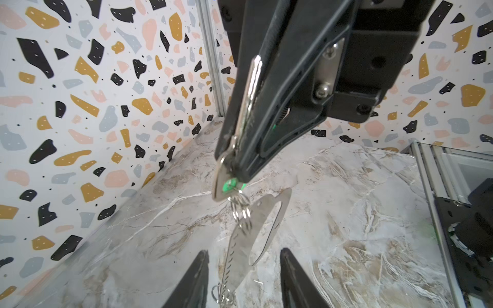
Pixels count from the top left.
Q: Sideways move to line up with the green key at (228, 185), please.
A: 0.005 m to the left
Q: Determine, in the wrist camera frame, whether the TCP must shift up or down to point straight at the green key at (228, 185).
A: up
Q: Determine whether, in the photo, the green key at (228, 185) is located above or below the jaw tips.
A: above
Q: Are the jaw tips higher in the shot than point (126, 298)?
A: yes
